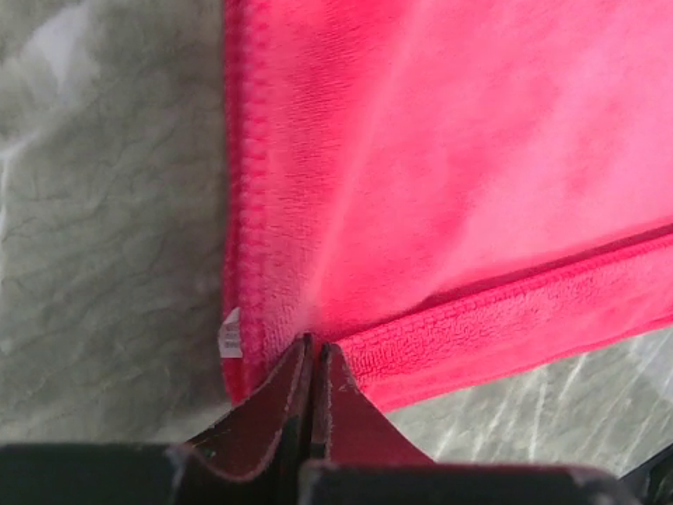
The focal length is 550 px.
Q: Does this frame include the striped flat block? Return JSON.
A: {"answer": false}
Q: Is the spot at pixel column 282, row 424 more in the foreground than the spot at pixel column 97, row 305? Return JSON.
A: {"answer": true}
Q: what depth is the towel at column 498, row 132 at
Answer in mm. No need to be exact. Return JSON.
A: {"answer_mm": 176}
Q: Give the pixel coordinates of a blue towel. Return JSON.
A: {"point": null}
Q: Could you estimate how far the spot at pixel column 136, row 257 is from the camera (mm)? No need to be exact. Return JSON.
A: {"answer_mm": 130}
